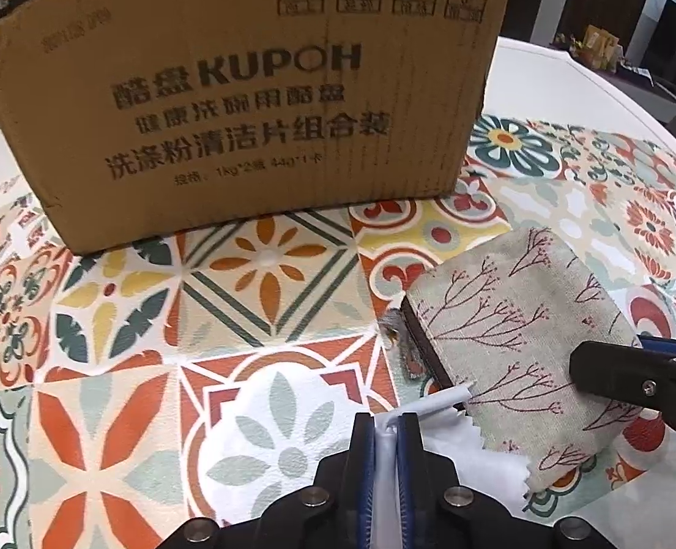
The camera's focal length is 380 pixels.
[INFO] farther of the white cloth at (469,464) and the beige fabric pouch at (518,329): beige fabric pouch
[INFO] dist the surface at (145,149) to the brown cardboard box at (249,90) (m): 0.05
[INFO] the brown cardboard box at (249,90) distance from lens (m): 0.14
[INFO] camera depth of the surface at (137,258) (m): 0.19
